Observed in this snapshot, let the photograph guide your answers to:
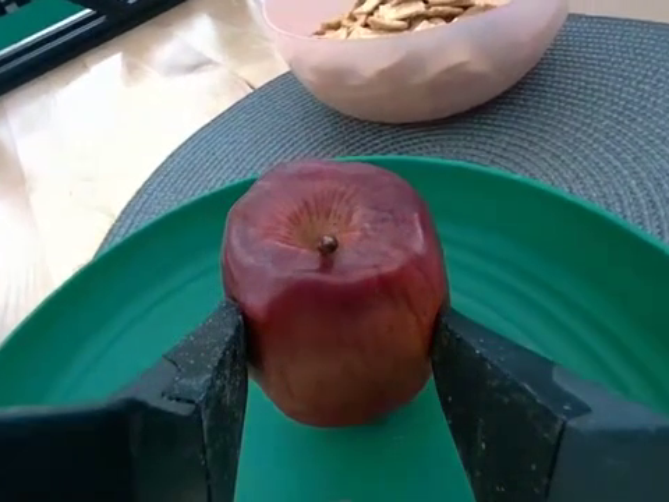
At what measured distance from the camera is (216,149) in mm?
302

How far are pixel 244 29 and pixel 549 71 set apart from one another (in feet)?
0.968

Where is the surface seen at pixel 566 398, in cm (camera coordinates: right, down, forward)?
(3.4, 2.2, 6.8)

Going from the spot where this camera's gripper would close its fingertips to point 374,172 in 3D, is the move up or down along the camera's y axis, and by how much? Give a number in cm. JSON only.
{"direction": "up", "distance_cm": 3.8}

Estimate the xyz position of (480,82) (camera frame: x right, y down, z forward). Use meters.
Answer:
(0.069, -0.080, 0.219)

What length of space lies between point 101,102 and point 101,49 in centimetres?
15.6

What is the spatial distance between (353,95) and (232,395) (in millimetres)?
196

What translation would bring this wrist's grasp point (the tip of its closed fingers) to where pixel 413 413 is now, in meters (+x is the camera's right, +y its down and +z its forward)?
(0.019, 0.034, 0.038)

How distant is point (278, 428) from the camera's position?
0.507 feet

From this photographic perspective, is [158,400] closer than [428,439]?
Yes

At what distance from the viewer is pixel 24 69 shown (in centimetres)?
49.1

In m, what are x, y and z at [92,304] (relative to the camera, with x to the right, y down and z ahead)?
(-0.101, 0.022, 0.184)

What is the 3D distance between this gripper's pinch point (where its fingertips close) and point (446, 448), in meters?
0.058

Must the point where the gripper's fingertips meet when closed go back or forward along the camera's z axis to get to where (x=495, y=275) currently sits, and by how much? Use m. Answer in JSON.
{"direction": "forward", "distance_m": 0.061}

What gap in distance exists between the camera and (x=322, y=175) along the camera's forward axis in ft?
0.366

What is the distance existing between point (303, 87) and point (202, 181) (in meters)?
0.103

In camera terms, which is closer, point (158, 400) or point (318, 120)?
point (158, 400)

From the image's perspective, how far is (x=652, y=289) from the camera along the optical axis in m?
0.140

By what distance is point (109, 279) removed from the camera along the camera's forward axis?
0.620ft

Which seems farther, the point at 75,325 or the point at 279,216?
the point at 75,325

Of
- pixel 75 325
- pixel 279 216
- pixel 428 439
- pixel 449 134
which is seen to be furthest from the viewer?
pixel 449 134

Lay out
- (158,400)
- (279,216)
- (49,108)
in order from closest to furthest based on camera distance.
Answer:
1. (158,400)
2. (279,216)
3. (49,108)

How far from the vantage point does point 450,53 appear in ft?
0.657

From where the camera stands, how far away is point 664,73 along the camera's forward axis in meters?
0.234

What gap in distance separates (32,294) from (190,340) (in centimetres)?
23.6

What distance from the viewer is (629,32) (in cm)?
26.5
